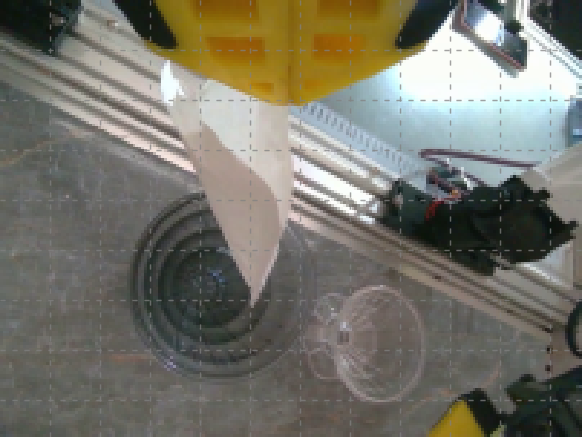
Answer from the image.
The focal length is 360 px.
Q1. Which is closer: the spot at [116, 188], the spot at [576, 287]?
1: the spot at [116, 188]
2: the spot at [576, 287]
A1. 1

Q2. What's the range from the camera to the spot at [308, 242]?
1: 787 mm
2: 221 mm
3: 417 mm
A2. 3

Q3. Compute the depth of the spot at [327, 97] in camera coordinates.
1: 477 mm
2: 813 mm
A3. 1

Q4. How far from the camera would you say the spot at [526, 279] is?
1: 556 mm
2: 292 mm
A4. 1

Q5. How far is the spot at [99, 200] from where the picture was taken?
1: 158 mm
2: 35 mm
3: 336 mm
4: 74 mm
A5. 3

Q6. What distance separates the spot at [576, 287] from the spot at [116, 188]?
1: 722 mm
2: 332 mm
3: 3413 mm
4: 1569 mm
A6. 1

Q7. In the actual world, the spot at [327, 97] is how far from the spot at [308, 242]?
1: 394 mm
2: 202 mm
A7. 2

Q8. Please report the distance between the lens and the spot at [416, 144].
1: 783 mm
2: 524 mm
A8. 2

